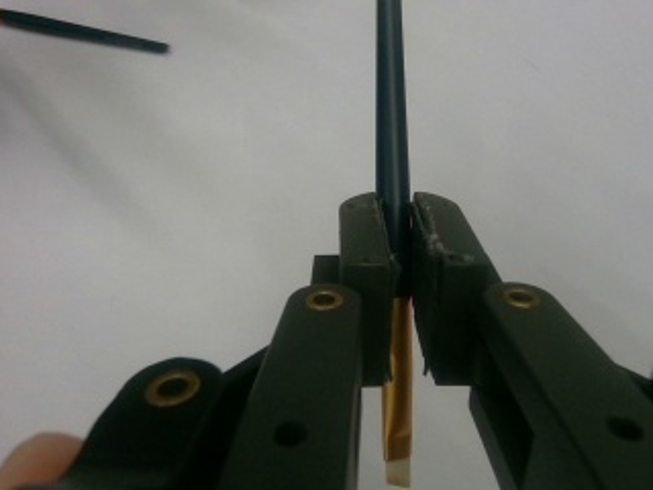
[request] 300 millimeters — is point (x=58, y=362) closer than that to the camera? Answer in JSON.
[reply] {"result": true}
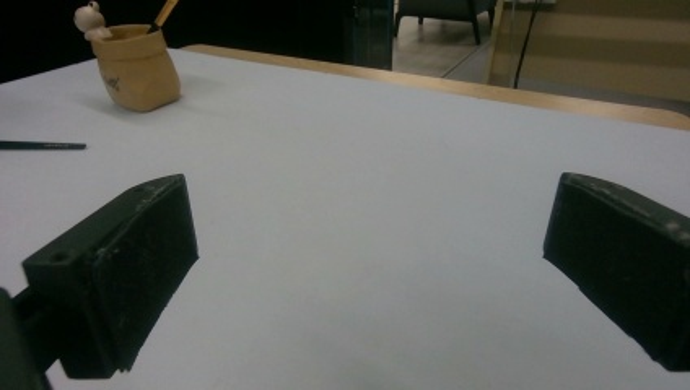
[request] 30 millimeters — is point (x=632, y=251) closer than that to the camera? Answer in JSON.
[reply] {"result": false}
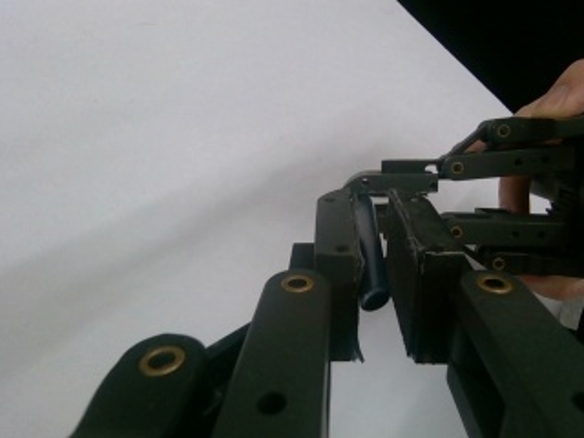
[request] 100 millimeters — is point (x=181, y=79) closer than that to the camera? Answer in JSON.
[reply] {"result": false}
